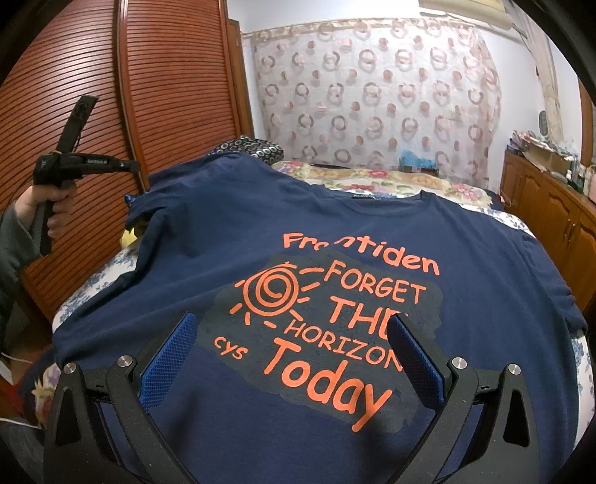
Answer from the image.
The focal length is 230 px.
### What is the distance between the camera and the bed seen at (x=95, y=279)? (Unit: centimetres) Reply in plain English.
Close to 26.6 centimeters.

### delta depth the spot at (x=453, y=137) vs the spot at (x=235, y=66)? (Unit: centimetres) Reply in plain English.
The spot at (x=453, y=137) sits 37.6 centimeters further back.

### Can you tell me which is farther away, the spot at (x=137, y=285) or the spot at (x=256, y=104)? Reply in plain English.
The spot at (x=256, y=104).

